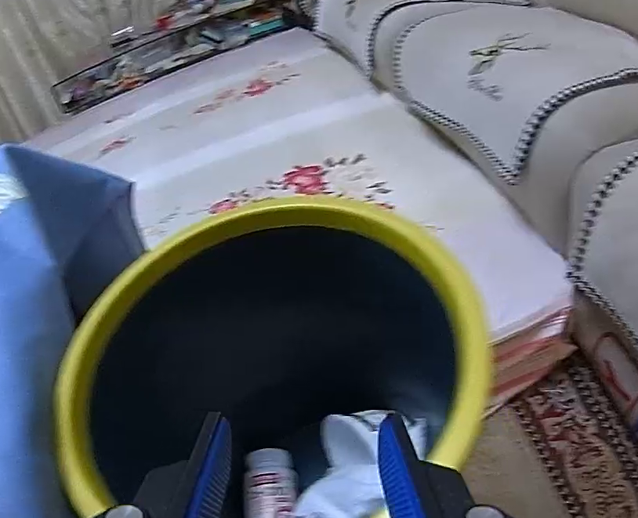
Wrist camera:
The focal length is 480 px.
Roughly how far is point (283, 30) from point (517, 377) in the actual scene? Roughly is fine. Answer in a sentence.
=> That's roughly 198 centimetres.
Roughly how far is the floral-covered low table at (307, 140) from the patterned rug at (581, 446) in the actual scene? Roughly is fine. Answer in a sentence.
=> That's roughly 102 centimetres.
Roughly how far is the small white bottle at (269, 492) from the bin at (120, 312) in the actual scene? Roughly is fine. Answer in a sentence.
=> That's roughly 21 centimetres.
